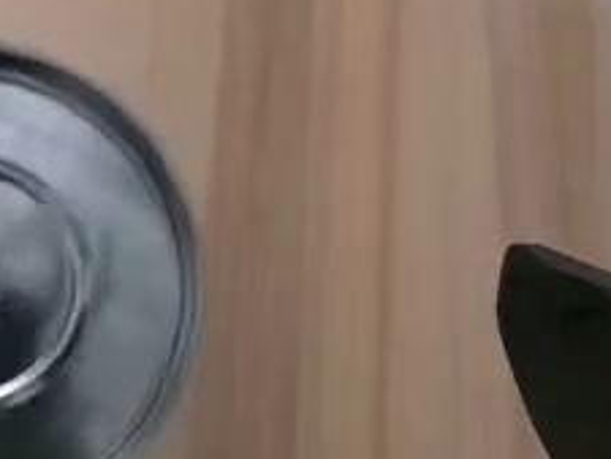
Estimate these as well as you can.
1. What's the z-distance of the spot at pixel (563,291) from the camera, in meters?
0.105 m.
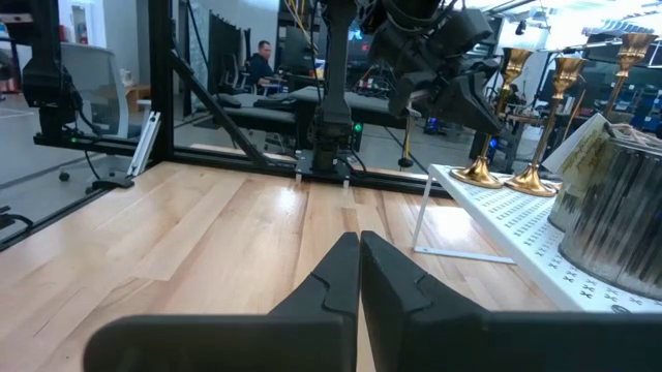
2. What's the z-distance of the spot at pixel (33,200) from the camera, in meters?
0.503 m.
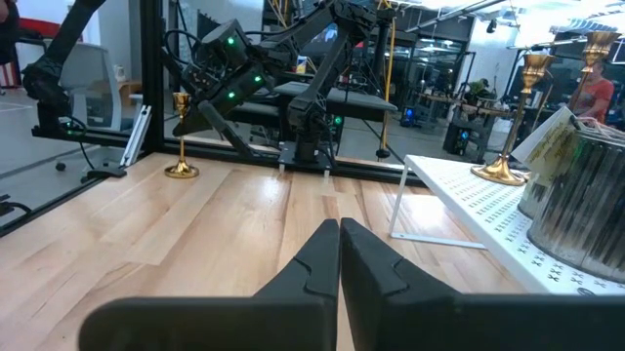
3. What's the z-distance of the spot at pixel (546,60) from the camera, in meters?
0.391 m.
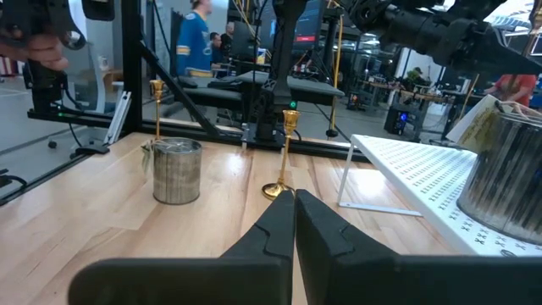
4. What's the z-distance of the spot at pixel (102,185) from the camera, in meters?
0.472 m.
